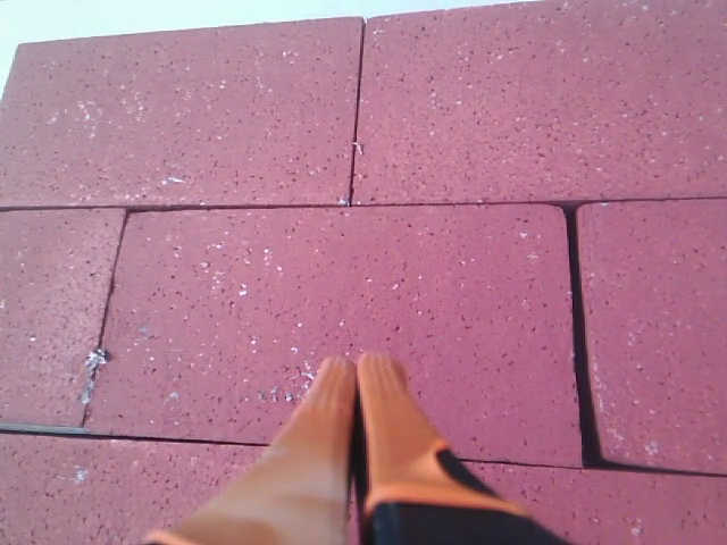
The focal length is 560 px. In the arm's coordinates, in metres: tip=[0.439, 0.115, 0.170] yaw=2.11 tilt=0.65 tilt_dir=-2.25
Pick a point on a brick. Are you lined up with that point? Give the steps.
Brick: pixel (652, 256)
Going straight down, the gripper lands at: (432, 395)
Gap right in the image: about 0.099 m
Gap up in the image: about 0.062 m
Image right, in the arm's axes = (cos(yaw), sin(yaw)) = (cos(2.11), sin(2.11)) = (-0.513, 0.858)
Image up, in the arm's axes = (-sin(yaw), cos(yaw)) = (-0.858, -0.513)
Move = gap right * image right + gap up * image up = 0.099 * (-0.513, 0.858) + 0.062 * (-0.858, -0.513) = (-0.104, 0.053) m
New position = tip + move = (0.439, 0.115) + (-0.104, 0.053) = (0.335, 0.168) m
Distance to move = sqrt((-0.104)^2 + 0.053^2) = 0.117 m
Lined up (within 0.02 m)? 0.117 >= 0.02, so no
